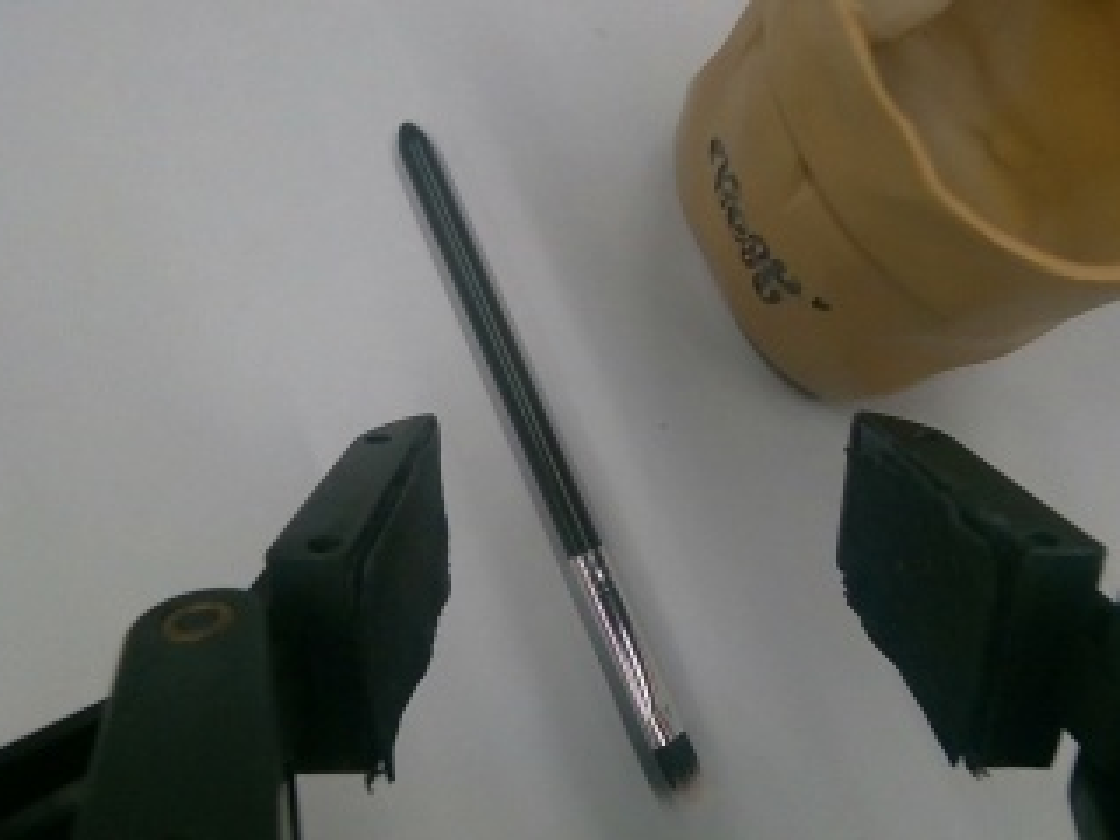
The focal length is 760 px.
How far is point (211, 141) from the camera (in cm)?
17.0
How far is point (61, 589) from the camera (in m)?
0.152
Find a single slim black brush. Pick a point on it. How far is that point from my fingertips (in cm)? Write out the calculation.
Where the fingertips would meet: at (636, 464), depth ≈ 11.2 cm
Single slim black brush: at (533, 421), depth ≈ 16.1 cm
Forward = object depth − fingertip depth = 16.1 − 11.2 = 4.9 cm
Right of the fingertips ≈ -1.8 cm
Down from the fingertips ≈ -0.6 cm
Distance = √(forward² + right² + down²) = √(4.9² + (-1.8)² + (-0.6)²) = 5.3 cm
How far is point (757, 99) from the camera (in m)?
0.120
